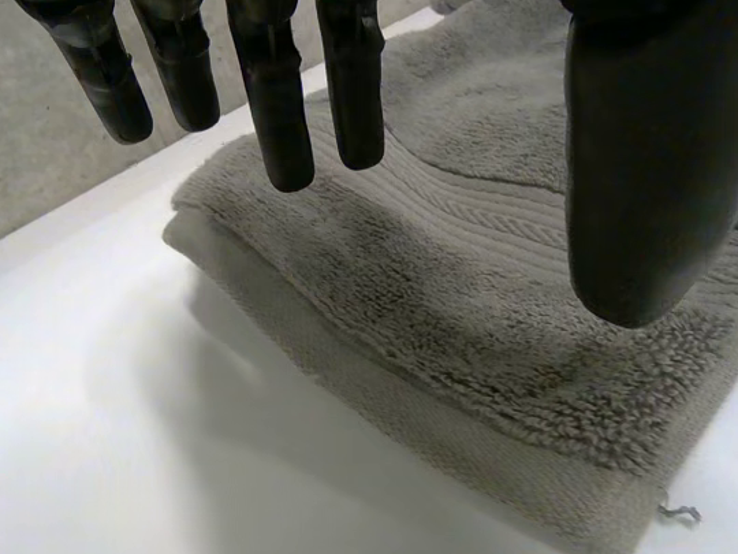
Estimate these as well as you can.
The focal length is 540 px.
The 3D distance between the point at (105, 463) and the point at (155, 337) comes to 7 cm.
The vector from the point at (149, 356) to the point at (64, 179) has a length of 43 cm.
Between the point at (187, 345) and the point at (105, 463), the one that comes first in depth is the point at (105, 463).
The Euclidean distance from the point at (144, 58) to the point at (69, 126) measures 11 cm.
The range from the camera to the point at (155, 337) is 23 cm.
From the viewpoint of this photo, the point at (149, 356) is 22 cm away.
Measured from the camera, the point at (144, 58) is 57 cm away.
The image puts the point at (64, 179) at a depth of 55 cm.
